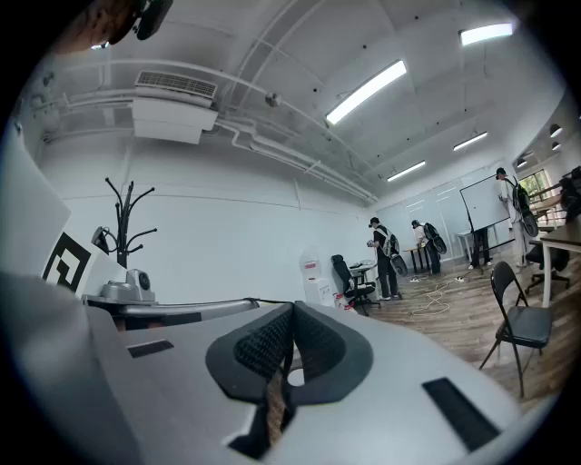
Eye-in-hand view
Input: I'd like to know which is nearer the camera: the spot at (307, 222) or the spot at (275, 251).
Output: the spot at (275, 251)
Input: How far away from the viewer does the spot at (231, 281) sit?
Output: roughly 1.54 m
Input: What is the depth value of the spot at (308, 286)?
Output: roughly 2.13 m
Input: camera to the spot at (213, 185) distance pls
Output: roughly 1.73 m
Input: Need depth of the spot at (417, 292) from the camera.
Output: roughly 2.16 m
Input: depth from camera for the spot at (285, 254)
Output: roughly 2.16 m
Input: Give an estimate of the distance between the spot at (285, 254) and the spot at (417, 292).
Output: roughly 2.84 m
